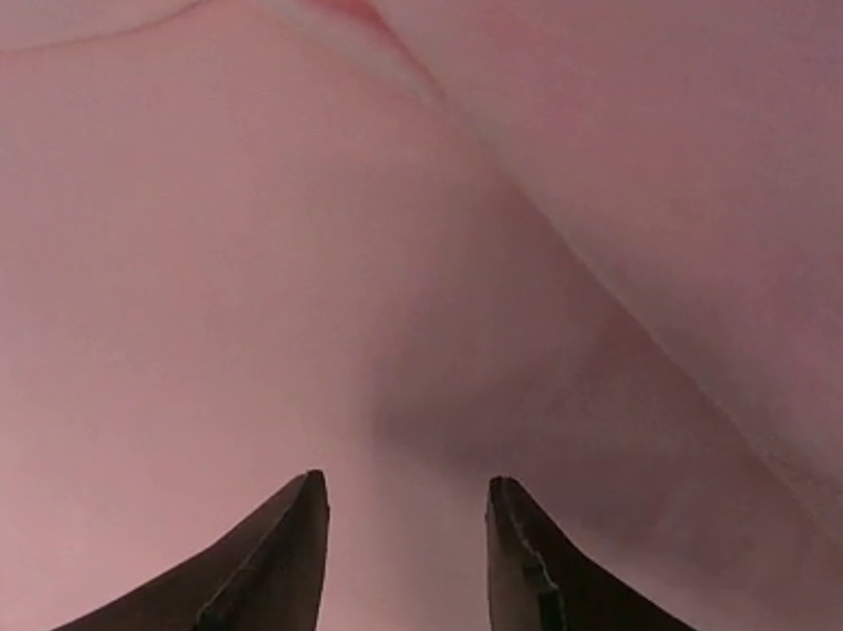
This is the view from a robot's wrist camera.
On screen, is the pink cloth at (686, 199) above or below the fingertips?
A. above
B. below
A

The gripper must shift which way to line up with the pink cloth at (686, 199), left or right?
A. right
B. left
A

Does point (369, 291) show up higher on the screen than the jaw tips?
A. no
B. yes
B

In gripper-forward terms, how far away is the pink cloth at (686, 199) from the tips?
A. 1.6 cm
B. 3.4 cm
A

